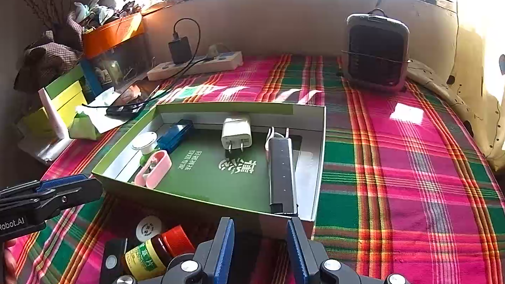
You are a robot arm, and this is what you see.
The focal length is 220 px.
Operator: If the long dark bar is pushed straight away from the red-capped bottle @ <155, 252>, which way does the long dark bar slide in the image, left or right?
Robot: Right
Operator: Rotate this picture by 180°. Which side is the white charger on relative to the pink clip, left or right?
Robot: Left
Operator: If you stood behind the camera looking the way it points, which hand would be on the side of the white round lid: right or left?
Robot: Left
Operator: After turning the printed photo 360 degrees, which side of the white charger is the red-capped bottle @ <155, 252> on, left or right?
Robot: Left
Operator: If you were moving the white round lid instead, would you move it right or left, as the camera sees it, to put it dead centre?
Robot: Right
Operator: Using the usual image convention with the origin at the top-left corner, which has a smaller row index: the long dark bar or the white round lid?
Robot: The long dark bar
